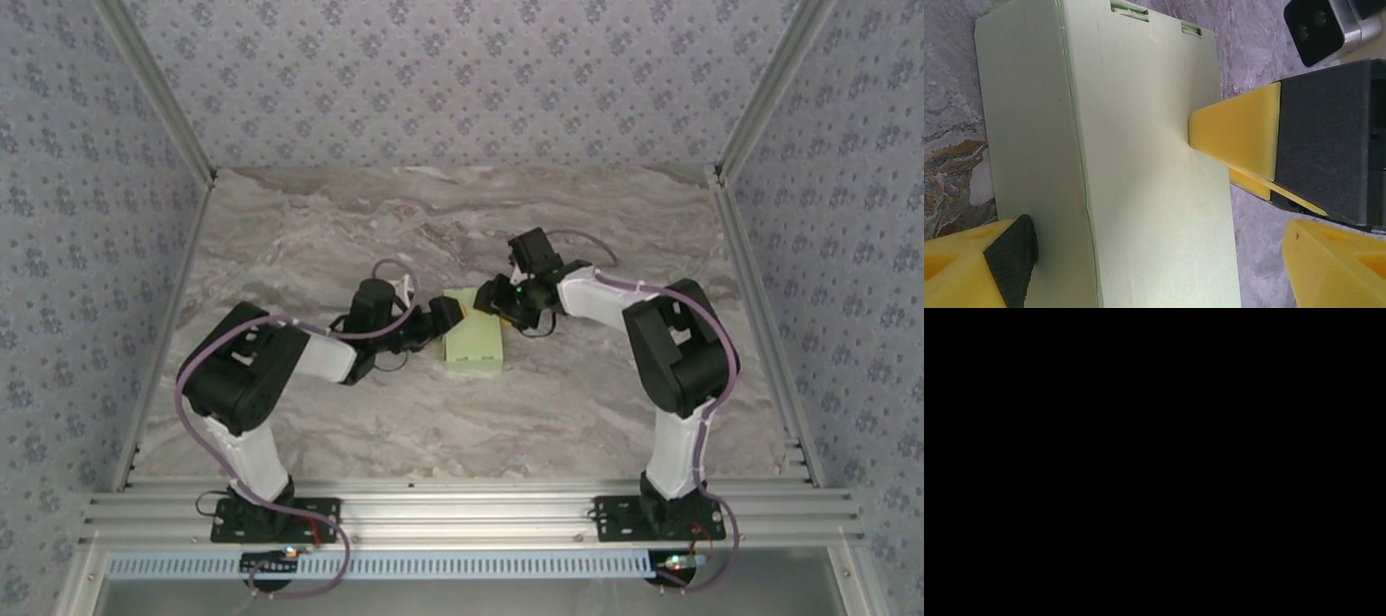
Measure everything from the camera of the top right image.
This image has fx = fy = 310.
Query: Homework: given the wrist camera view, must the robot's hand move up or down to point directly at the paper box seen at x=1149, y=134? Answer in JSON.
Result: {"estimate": "up"}
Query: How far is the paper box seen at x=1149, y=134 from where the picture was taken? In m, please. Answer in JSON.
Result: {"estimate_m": 0.107}
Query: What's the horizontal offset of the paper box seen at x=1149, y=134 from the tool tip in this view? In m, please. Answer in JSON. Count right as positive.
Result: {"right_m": -0.003}
